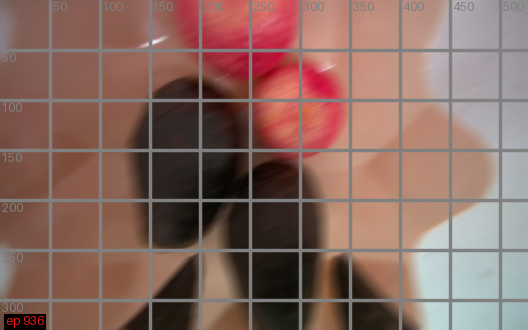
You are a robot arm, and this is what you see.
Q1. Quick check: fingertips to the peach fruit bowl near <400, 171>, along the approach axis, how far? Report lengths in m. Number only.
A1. 0.039

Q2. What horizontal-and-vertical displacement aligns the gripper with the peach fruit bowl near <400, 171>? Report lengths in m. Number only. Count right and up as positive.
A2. +0.087, +0.031

